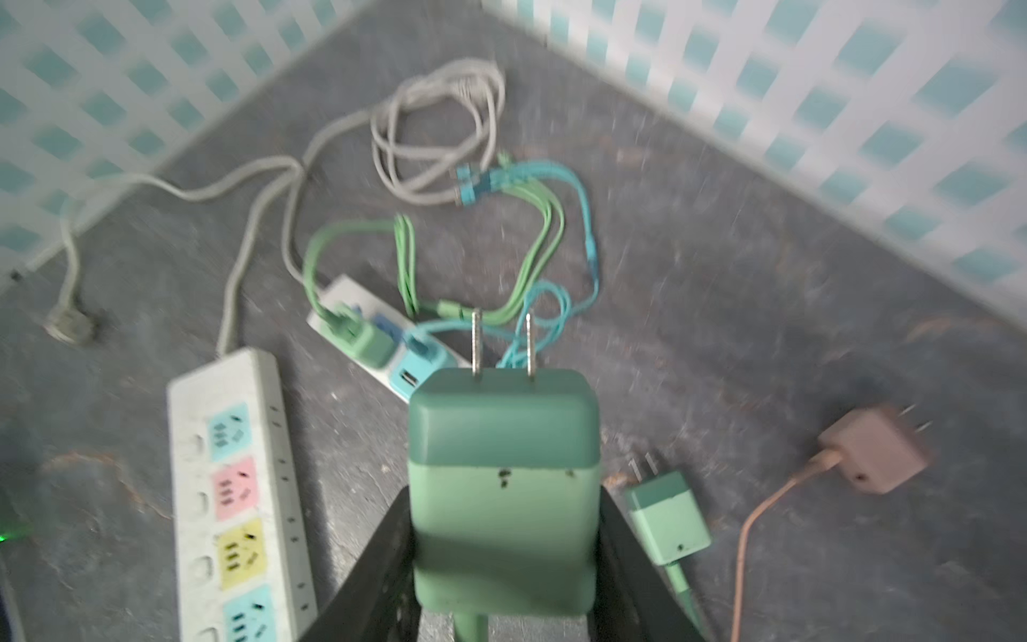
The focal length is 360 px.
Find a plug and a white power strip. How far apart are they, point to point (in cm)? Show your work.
Plug: at (426, 357), depth ≈ 24.0 cm
White power strip: at (240, 542), depth ≈ 25.9 cm
Difference in the image plane ≈ 18.8 cm
Depth difference = 25.9 - 24.0 = 1.9 cm
Total distance = sqrt(difference in the image plane^2 + depth difference^2) = sqrt(18.8^2 + 1.9^2) = 18.9 cm
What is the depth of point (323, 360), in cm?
33.0
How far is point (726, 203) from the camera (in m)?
0.340
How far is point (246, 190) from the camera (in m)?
0.409
